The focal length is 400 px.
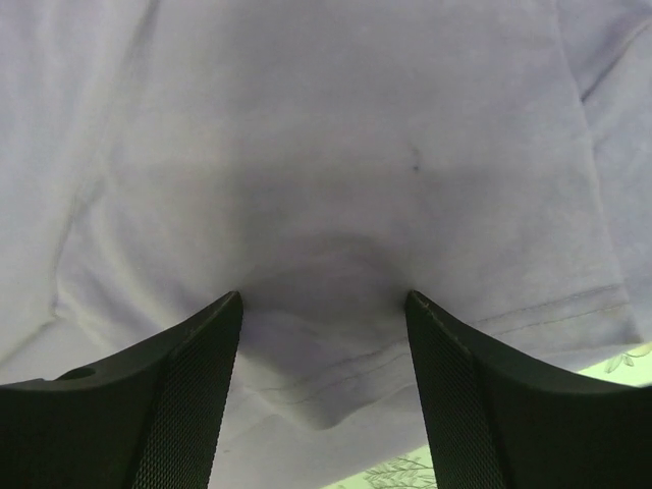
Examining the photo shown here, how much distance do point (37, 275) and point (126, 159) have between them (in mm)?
72

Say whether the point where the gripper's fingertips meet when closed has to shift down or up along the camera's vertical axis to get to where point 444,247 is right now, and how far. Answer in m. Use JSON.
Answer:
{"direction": "up", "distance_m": 0.020}

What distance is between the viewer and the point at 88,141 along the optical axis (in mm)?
143

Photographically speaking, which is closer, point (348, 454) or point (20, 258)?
point (20, 258)

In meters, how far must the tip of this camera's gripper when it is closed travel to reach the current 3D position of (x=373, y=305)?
0.021

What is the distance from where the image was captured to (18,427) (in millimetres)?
48

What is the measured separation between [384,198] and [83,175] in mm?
113

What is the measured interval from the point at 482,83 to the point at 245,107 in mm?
75

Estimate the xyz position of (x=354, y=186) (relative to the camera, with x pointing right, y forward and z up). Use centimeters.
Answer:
(1.0, 13.8, 2.1)

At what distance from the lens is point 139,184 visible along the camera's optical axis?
0.485ft

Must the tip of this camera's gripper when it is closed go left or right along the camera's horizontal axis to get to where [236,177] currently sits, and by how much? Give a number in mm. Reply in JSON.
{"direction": "left", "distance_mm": 30}

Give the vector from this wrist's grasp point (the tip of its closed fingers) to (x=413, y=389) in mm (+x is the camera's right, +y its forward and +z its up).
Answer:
(38, 19, -40)

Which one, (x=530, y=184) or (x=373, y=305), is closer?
(x=530, y=184)

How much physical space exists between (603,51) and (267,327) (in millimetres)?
146

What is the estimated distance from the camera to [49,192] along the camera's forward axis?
15.4cm

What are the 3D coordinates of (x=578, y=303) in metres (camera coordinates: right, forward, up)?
(0.092, 0.145, -0.020)

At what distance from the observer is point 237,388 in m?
0.178

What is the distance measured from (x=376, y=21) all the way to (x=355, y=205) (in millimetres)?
57

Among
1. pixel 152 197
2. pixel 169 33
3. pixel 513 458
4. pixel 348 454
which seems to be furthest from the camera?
pixel 348 454

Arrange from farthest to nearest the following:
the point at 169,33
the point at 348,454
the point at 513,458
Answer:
the point at 348,454 → the point at 169,33 → the point at 513,458

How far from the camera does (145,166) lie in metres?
0.145

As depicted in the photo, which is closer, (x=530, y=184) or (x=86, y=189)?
(x=530, y=184)

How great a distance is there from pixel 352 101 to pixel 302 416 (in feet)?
0.437

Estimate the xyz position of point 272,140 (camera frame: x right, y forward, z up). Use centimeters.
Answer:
(-1.8, 13.5, 3.7)

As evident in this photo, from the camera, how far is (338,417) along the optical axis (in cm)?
17.6

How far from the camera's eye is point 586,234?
0.442 feet

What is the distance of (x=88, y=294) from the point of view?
17.0cm
